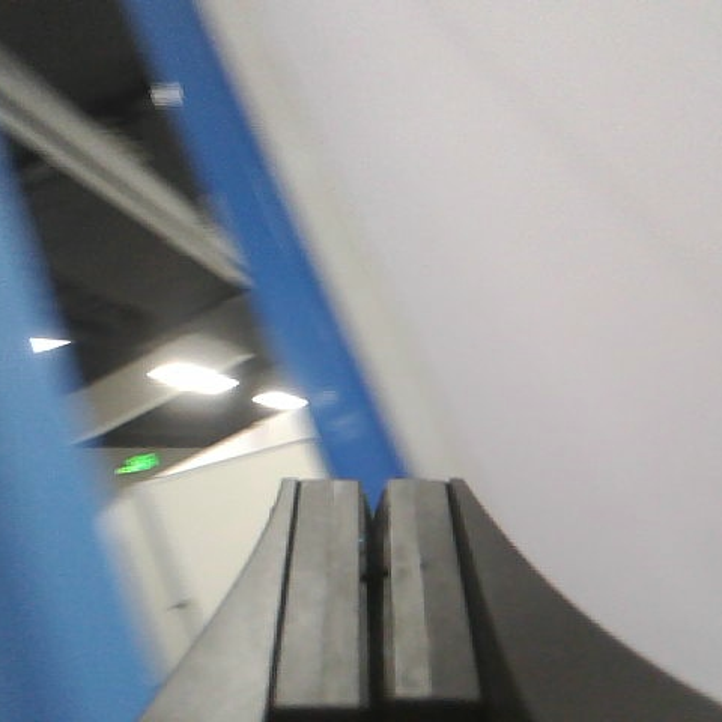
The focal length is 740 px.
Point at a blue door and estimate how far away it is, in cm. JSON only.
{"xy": [265, 286], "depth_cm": 57.4}
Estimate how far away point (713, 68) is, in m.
0.519
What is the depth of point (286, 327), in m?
0.563
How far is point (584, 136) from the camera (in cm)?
54.9
